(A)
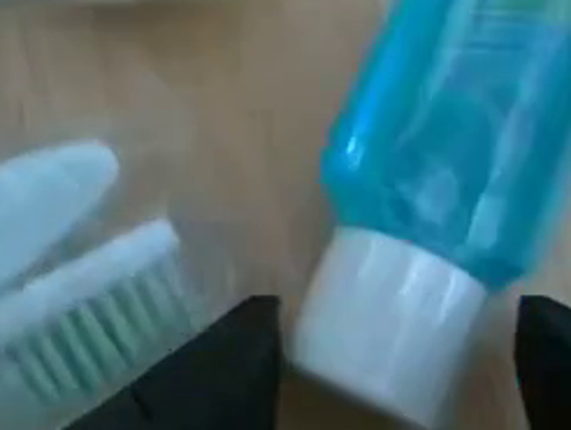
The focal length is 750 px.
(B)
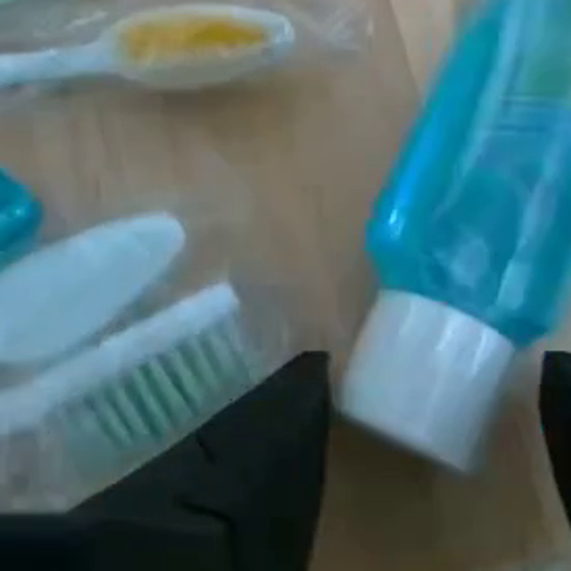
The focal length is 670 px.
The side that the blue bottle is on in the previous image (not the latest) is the right.
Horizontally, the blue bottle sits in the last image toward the right.
